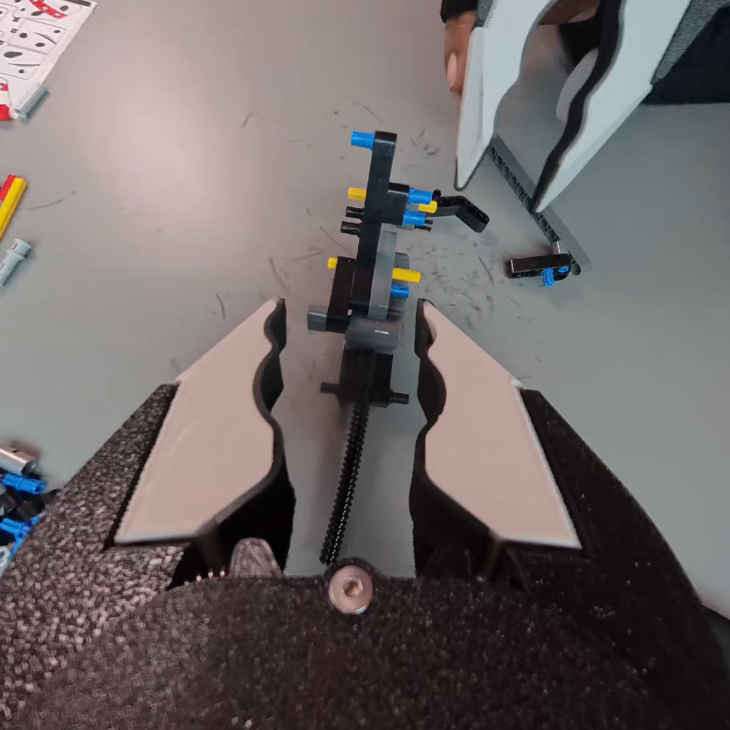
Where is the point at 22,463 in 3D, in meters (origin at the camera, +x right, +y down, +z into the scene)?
(-0.140, 0.039, 0.153)

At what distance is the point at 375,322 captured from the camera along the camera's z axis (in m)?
0.157

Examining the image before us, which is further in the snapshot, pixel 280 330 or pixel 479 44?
pixel 479 44

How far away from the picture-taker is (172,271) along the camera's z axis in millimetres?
190

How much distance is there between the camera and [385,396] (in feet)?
0.557

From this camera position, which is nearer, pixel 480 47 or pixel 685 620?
pixel 685 620

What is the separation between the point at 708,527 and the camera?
0.182m

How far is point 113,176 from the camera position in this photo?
0.201 m

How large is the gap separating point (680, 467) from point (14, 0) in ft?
1.558

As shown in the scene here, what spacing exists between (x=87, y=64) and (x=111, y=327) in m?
0.179

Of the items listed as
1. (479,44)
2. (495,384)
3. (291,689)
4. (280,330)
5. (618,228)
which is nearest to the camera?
(291,689)

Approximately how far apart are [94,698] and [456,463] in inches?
2.38

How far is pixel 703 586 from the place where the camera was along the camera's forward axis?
0.175 meters

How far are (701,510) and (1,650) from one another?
243 millimetres

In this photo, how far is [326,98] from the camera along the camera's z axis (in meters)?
0.232

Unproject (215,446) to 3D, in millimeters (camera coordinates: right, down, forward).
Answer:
(-31, 16, 78)

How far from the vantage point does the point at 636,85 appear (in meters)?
0.161

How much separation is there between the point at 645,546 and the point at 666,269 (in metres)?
0.218

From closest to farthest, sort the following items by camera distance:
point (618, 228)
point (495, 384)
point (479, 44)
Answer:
point (495, 384) < point (479, 44) < point (618, 228)

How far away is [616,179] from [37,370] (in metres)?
0.335

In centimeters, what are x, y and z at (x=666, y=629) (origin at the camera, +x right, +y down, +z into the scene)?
(4.1, 3.5, 5.5)

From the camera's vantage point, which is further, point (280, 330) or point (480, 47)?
point (480, 47)

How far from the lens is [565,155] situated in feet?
0.578
